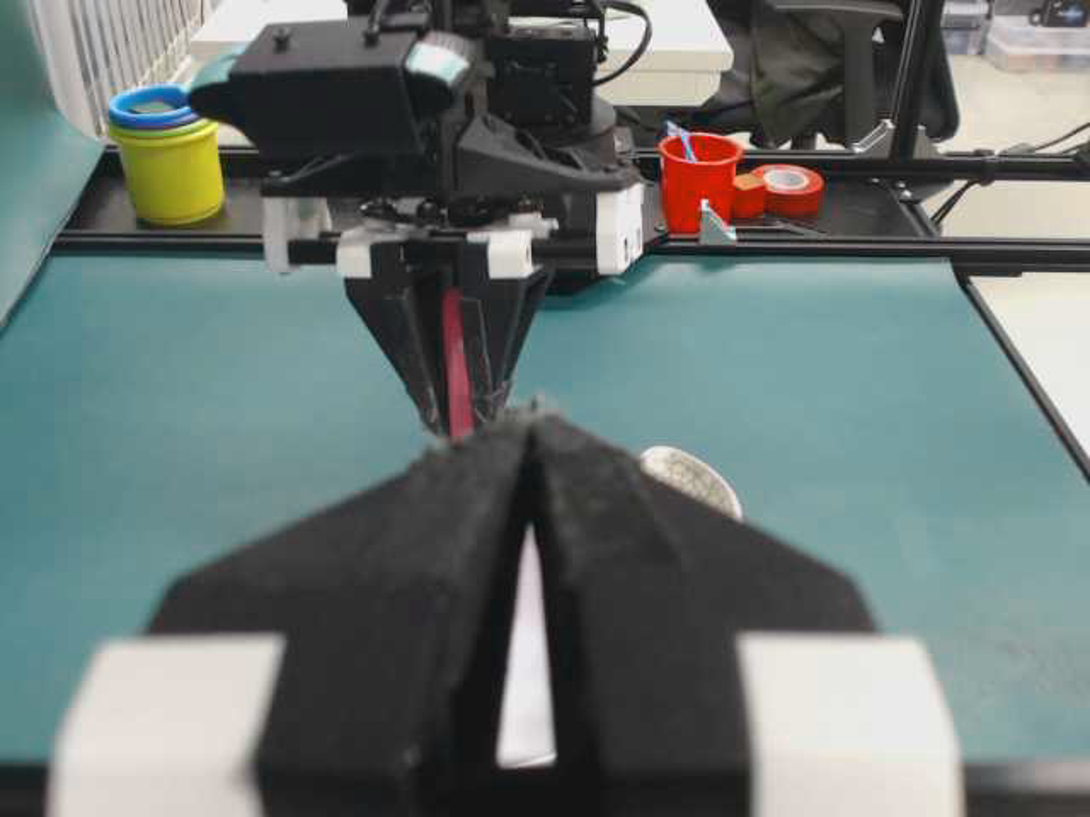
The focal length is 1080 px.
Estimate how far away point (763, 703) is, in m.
0.056
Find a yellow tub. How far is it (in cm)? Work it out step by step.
Position in the image: (169, 162)
Endpoints: (165, 129), (169, 225)
Size in the image = √((169 - 165)² + (225 - 129)²) = 96 px
True size ≈ 7.3 cm
Distance from the camera = focal length · true size / size in the image = 1080 · 7.3 / 96 = 82.1 cm
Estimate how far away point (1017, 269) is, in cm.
81.1
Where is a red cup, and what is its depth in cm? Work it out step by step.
Position in the image: (700, 179)
Endpoints: (661, 184), (733, 184)
Size in the image = 733 - 661 = 72 px
True size ≈ 5.4 cm
Distance from the camera = focal length · true size / size in the image = 1080 · 5.4 / 72 = 81.0 cm
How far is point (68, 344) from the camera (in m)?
0.686
